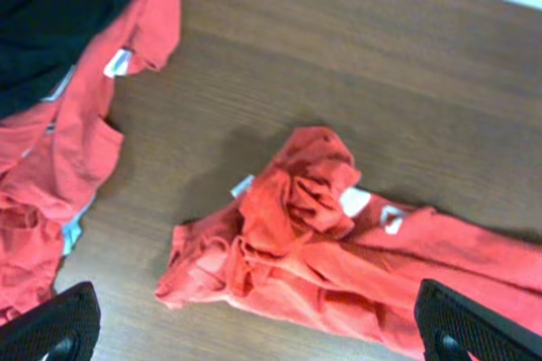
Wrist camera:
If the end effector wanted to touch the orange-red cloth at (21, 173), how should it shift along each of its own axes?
Left: 245 millimetres; down: 67 millimetres; forward: 234 millimetres.
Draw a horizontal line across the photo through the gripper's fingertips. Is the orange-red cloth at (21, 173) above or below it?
Above.
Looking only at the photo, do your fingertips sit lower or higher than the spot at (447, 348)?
Higher.
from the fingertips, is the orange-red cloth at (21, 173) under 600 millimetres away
Yes.
